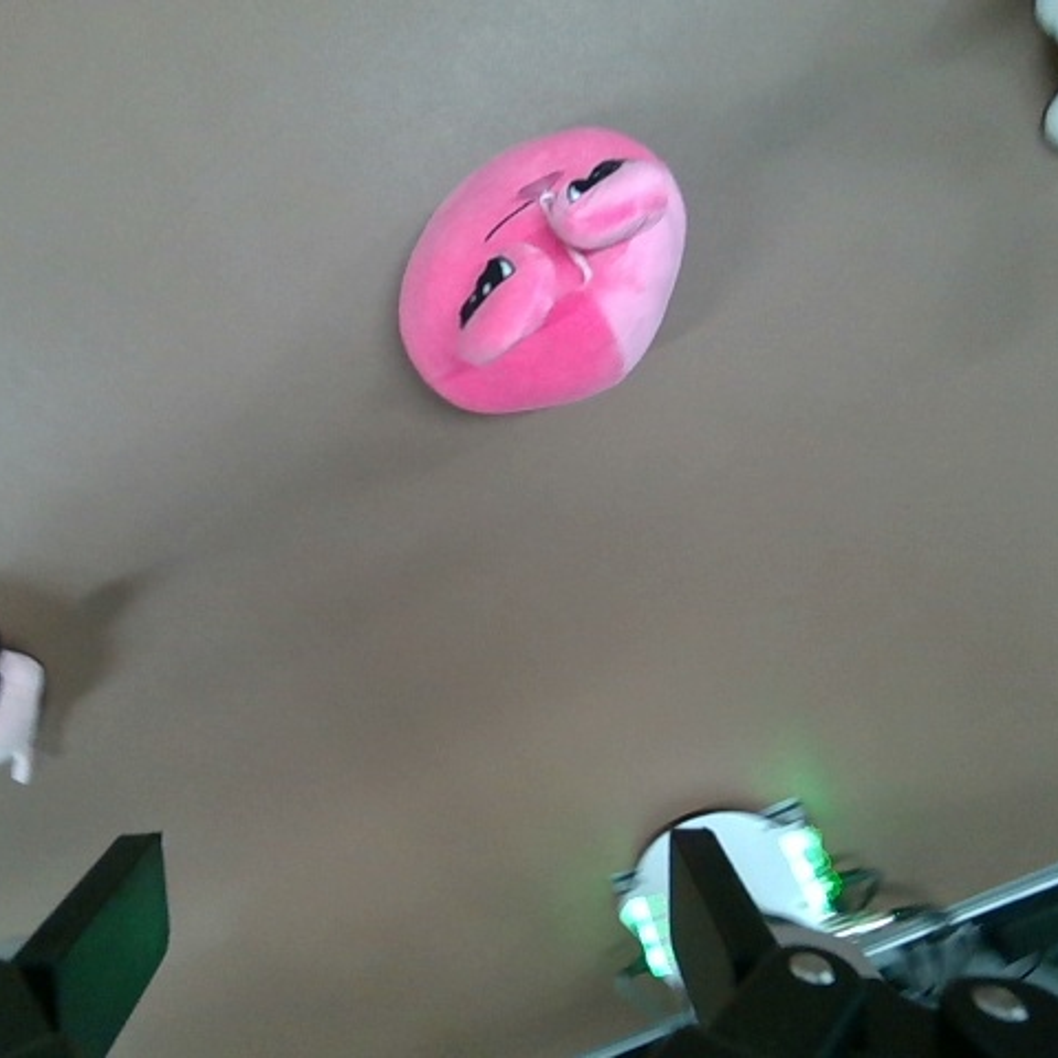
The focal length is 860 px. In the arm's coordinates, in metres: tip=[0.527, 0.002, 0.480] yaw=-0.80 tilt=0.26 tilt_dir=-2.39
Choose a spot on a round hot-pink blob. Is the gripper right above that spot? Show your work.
Round hot-pink blob: at (543, 274)
Where the gripper would land: (454, 391)
Offset right in the image ~ 0.046 m
Offset up in the image ~ 0.079 m
Image right, in the arm's axes = (cos(yaw), sin(yaw)) = (cos(-0.80), sin(-0.80)) = (0.697, -0.717)
Image up, in the arm's axes = (-sin(yaw), cos(yaw)) = (0.717, 0.697)
Move = offset right * image right + offset up * image up = 0.046 * (0.697, -0.717) + 0.079 * (0.717, 0.697) = (0.089, 0.022) m
New position = tip + move = (0.527, 0.002) + (0.089, 0.022) = (0.616, 0.024) m
Distance to move = sqrt(0.089**2 + 0.022**2) = 0.092 m
Lined up (within 0.02 m)? 0.092 >= 0.02, so no
